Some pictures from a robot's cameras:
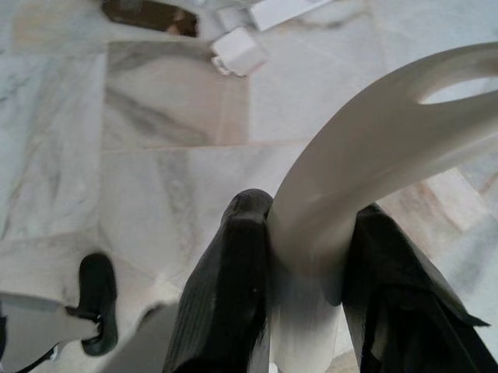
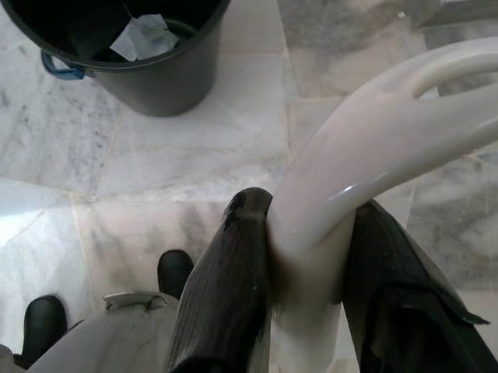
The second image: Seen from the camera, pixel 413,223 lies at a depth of 675 mm.
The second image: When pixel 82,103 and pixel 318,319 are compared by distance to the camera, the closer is pixel 318,319.
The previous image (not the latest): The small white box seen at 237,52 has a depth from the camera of 698 mm.
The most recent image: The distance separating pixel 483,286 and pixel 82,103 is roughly 931 mm.
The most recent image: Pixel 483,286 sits 677 mm from the camera.
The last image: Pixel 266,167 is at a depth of 655 mm.
